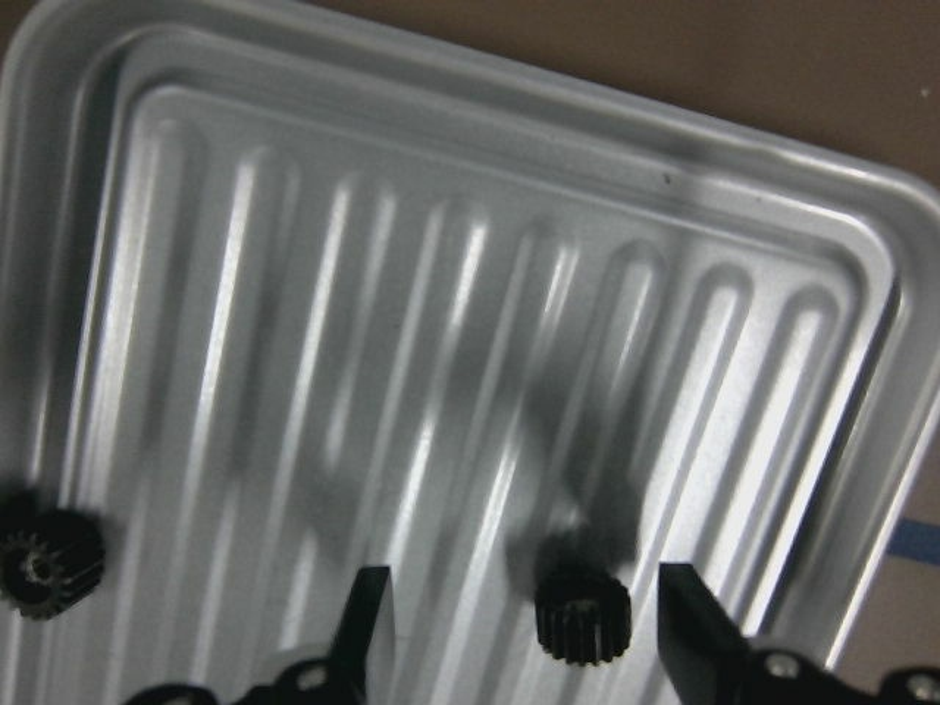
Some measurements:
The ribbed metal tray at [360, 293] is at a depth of 5.9 inches.
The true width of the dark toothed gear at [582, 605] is 0.8 inches.
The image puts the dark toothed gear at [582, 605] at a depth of 5.9 inches.
